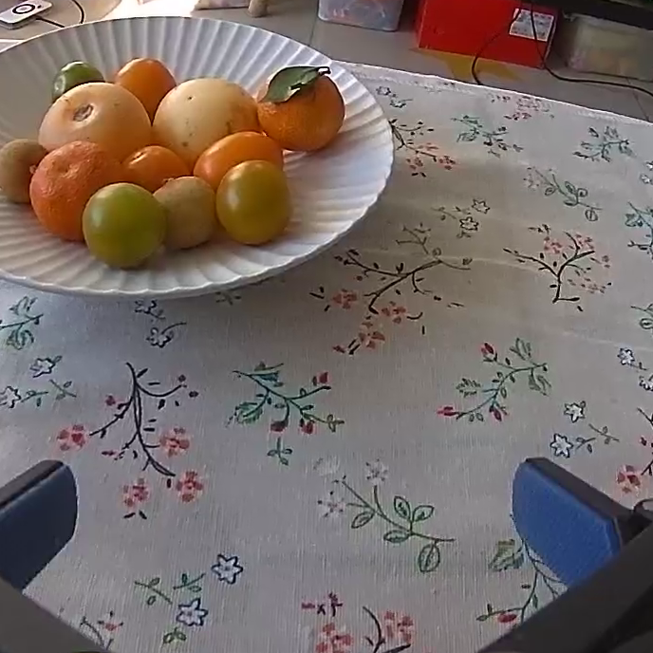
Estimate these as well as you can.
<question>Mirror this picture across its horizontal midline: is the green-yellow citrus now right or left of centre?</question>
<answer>Left.</answer>
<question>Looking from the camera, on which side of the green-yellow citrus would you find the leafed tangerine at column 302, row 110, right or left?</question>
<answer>Right.</answer>
